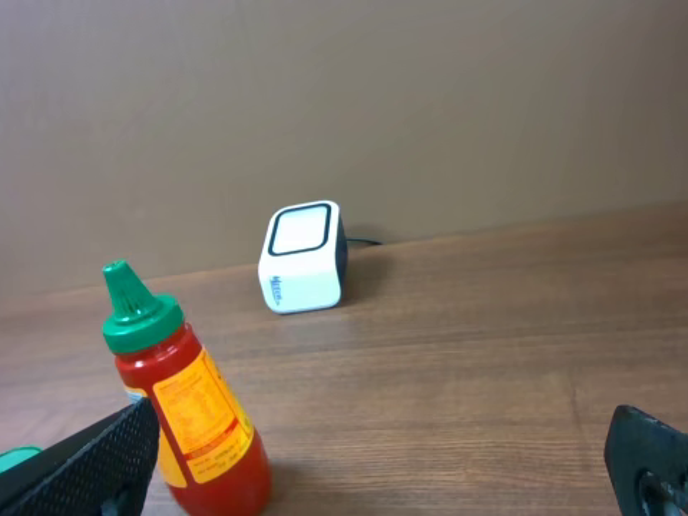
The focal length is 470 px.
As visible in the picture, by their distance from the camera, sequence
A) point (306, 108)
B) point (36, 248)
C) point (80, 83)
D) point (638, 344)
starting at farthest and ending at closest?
point (36, 248) → point (80, 83) → point (306, 108) → point (638, 344)

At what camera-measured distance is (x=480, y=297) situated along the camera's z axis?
18.25 inches

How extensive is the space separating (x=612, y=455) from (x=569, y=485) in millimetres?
212

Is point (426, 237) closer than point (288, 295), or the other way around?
point (288, 295)

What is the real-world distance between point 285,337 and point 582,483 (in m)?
0.308

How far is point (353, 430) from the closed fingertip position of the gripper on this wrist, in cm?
26.9

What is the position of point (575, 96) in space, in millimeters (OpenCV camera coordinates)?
(265, -184, 508)

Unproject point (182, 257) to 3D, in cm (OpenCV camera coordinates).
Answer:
(-23.9, -0.1, 71.9)

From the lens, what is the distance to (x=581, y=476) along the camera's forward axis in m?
0.264

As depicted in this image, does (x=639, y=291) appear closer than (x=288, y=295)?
Yes

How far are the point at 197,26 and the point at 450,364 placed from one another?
0.478 metres

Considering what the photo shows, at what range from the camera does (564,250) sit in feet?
1.652

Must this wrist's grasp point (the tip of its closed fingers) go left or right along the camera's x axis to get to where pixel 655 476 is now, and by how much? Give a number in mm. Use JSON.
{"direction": "right", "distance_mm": 45}

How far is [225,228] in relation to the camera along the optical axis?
0.682 m

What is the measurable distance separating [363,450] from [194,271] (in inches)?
18.72

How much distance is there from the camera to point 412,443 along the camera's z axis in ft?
1.055

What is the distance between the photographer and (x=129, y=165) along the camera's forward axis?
663 mm

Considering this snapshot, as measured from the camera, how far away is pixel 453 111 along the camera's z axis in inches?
21.38

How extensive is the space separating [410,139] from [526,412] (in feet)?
1.186

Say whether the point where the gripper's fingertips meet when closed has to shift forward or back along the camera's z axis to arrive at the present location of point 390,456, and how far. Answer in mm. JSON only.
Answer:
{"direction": "forward", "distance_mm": 222}

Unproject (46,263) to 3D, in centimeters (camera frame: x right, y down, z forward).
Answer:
(-46.9, 0.8, 77.4)

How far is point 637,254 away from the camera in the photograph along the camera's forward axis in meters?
0.460

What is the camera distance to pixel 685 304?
37.1 cm

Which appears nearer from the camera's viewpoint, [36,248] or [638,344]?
[638,344]

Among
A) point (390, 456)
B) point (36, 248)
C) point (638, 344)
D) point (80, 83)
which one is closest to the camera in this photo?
point (390, 456)

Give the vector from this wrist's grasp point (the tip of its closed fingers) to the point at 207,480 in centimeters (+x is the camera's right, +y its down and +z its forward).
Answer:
(-8.4, 9.1, 17.2)

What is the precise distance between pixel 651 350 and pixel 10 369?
0.681 m
